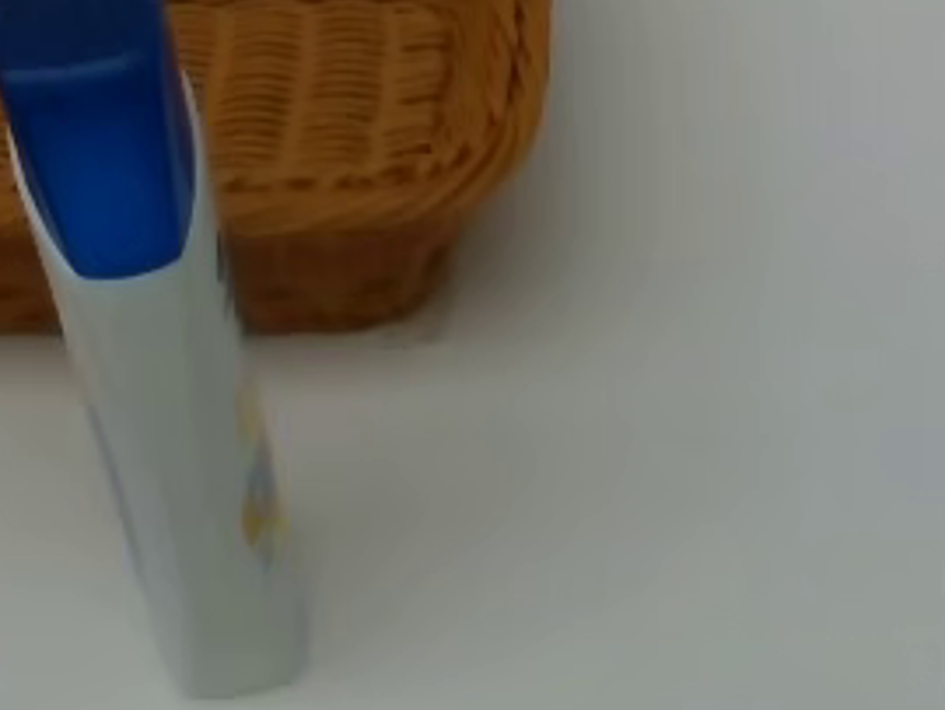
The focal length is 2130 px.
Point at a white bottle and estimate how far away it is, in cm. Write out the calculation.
Position in the image: (103, 131)
Edge pixels: (67, 339), (230, 299)
Apparent span = √((230 − 67)² + (339 − 299)²) = 168 px
Real span ≈ 3.1 cm
Depth = focal length × real span ÷ apparent span = 2130 × 3.1 ÷ 168 = 39.3 cm
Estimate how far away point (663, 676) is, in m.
0.466
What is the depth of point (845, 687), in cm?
46.1
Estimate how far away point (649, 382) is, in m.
0.526
